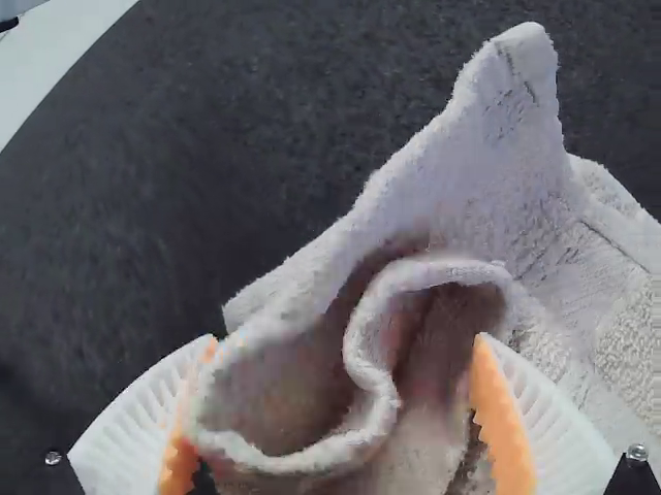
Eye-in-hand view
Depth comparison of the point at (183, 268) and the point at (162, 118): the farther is the point at (162, 118).
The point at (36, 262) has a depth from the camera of 9.9 inches.
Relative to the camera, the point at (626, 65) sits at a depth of 6.8 inches.
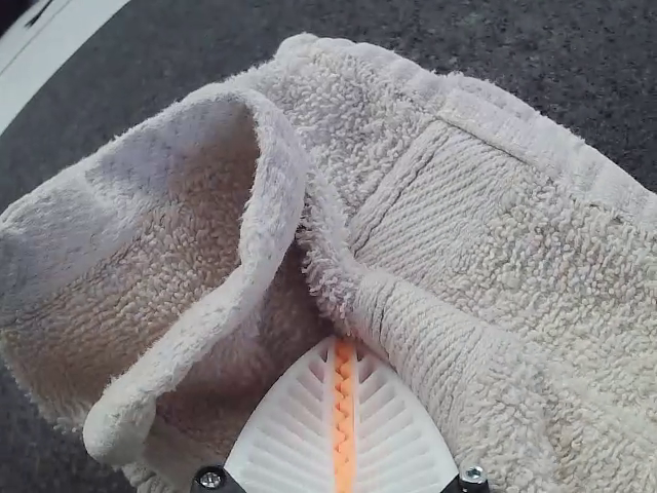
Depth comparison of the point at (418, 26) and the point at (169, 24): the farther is the point at (169, 24).
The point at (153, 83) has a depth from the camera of 9.2 inches.
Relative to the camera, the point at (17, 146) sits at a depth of 11.0 inches.
